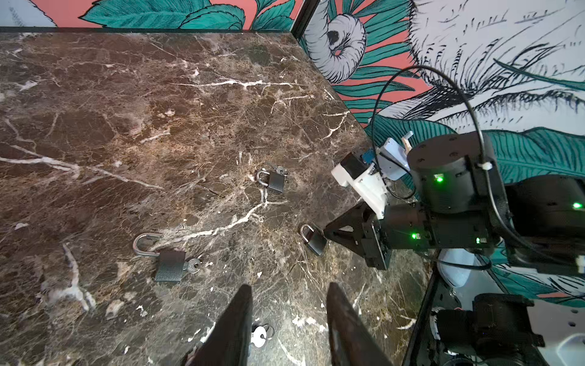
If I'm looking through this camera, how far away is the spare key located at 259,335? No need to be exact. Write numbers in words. Twenty-six centimetres
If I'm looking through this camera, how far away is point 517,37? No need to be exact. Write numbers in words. Thirty-nine centimetres
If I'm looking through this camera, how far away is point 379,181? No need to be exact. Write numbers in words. Twenty-eight centimetres
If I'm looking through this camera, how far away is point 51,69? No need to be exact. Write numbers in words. Twenty-eight centimetres
